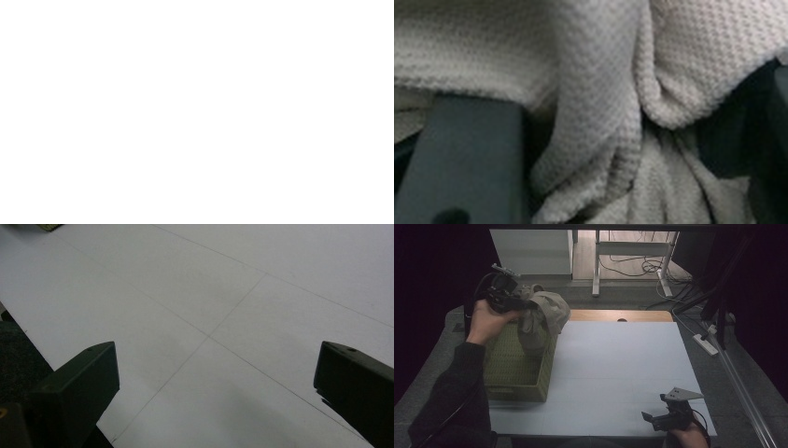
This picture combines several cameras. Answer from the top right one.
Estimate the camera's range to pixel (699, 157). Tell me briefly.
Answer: Around 97 millimetres.
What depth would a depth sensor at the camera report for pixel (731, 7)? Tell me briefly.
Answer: 85 millimetres, roughly.
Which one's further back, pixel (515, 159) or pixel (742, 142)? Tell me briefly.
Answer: Looks like pixel (742, 142).
